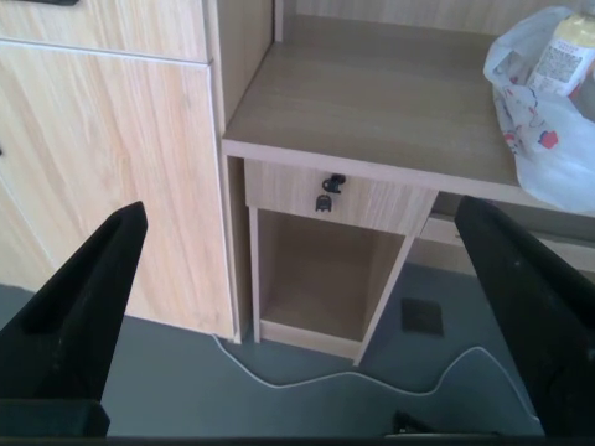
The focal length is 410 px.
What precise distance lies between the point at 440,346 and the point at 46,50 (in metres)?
0.995

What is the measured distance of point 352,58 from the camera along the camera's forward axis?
689 millimetres

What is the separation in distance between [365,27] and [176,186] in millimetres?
461

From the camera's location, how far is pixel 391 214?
0.594 meters

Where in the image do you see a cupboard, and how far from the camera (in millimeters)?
[88,149], 572 millimeters

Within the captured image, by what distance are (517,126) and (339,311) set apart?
560mm

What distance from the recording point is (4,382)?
68 millimetres

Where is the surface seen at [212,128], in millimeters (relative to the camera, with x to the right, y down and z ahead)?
(-111, -122, 518)

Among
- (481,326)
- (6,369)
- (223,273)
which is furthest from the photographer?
(481,326)

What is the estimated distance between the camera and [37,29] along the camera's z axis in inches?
17.85

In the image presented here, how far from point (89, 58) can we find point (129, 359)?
28.08 inches

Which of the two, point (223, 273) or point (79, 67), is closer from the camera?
point (79, 67)

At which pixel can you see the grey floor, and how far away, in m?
(175, 384), 0.906 m

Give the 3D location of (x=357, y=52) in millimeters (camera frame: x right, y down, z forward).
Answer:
(99, -288, 706)

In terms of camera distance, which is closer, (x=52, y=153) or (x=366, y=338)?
(x=52, y=153)

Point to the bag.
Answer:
(572, 149)

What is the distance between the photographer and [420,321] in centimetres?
105.6

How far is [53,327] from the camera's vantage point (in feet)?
0.270

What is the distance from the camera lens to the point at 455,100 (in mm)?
629

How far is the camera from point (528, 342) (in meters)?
0.098
